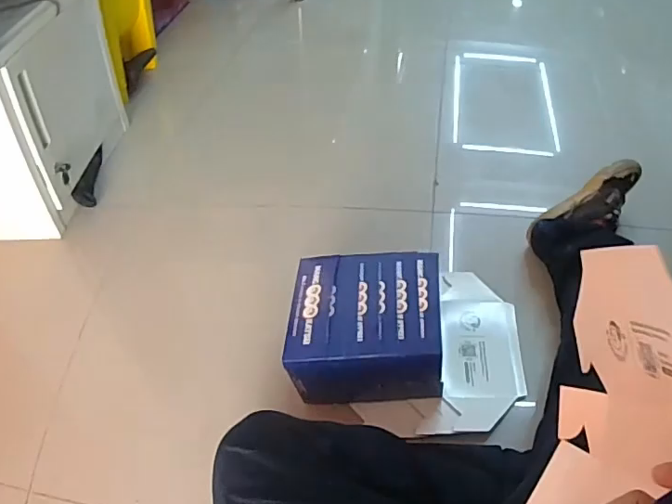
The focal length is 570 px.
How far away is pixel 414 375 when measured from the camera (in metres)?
0.730

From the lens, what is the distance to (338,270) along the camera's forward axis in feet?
2.659

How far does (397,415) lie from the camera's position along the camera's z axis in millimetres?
764

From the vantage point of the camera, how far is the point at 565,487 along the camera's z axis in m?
0.443

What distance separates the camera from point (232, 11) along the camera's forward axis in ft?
6.534

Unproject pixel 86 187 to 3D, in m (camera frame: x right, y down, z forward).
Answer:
(-0.569, -0.153, 1.185)

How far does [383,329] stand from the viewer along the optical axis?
2.394 feet

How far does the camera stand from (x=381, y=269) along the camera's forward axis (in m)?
0.798

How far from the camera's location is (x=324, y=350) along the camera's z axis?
725 millimetres

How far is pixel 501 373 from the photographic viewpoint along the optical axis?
0.799 metres
